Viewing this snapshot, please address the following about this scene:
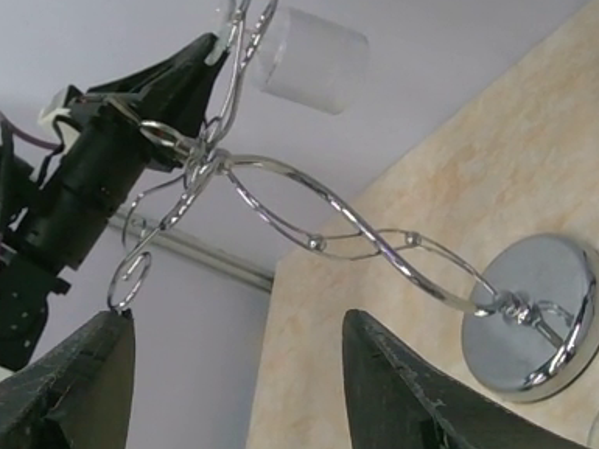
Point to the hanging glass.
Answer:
(318, 47)

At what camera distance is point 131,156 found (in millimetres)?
496

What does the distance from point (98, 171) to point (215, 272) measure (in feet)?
2.255

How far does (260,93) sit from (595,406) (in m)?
0.542

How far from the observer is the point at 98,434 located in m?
0.109

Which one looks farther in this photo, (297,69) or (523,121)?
(523,121)

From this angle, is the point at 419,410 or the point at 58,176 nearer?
the point at 419,410

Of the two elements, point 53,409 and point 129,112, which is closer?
point 53,409

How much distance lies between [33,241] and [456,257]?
1.385ft

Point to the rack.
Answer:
(369, 233)

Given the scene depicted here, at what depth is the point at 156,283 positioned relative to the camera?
1097mm

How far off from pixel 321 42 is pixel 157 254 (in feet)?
2.341

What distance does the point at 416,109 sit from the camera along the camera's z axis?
860 mm

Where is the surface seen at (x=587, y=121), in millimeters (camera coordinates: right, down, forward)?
(263, -95, 638)

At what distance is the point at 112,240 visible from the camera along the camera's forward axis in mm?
1090

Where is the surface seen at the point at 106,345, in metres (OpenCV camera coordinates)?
(-0.034, 0.021, 0.117)

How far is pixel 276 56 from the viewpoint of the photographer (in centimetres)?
48.1

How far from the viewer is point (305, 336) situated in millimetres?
962

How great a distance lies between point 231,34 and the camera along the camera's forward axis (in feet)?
1.649
